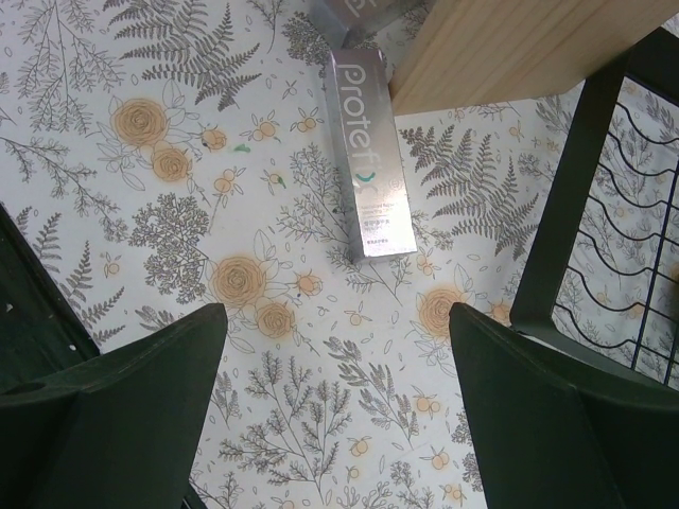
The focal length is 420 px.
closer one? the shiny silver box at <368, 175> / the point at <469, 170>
The shiny silver box at <368, 175>.

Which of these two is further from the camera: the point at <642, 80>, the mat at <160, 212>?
The point at <642, 80>.

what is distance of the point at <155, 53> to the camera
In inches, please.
13.2 inches.

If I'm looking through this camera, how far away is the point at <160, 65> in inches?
13.2 inches.

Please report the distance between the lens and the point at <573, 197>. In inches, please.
12.9 inches.

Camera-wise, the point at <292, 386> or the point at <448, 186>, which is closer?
The point at <292, 386>.

